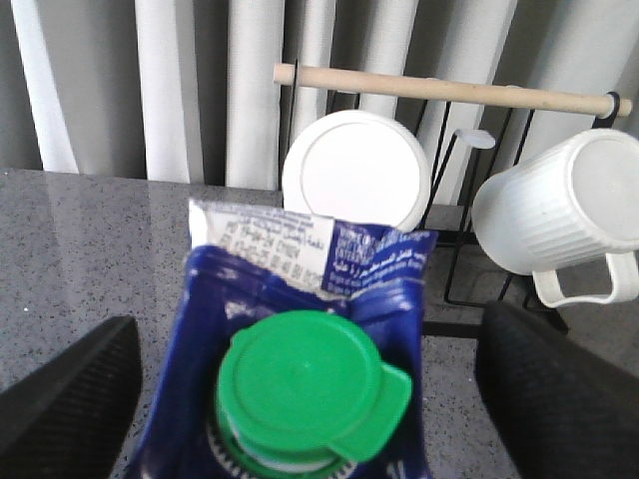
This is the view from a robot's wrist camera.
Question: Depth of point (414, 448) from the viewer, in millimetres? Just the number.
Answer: 89

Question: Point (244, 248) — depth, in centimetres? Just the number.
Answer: 11.4

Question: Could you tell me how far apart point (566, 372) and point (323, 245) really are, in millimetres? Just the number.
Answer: 63

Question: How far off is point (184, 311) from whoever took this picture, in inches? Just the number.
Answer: 4.0

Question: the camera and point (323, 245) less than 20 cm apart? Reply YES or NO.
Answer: YES

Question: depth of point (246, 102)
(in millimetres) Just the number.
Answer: 473

